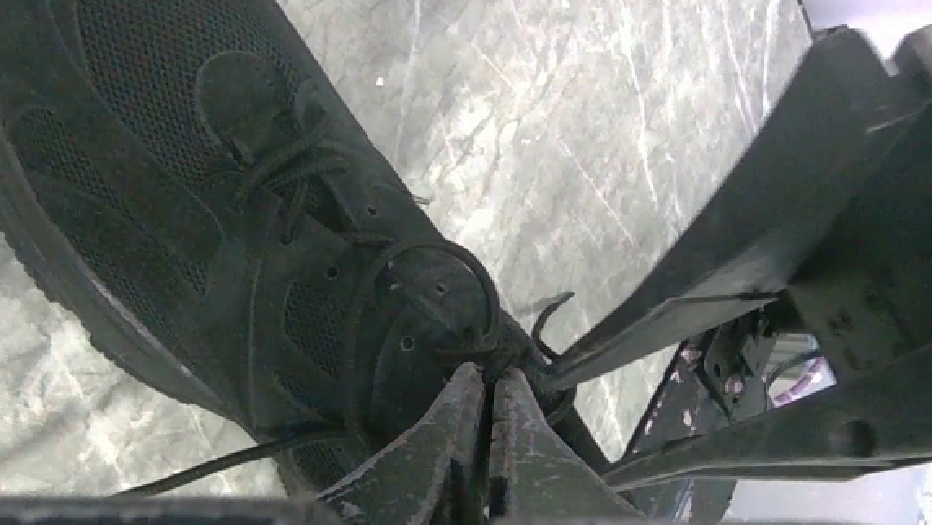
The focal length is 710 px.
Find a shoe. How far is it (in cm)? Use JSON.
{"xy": [215, 222], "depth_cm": 19.0}
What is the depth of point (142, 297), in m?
0.20
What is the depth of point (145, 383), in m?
0.23
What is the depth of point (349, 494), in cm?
8.0
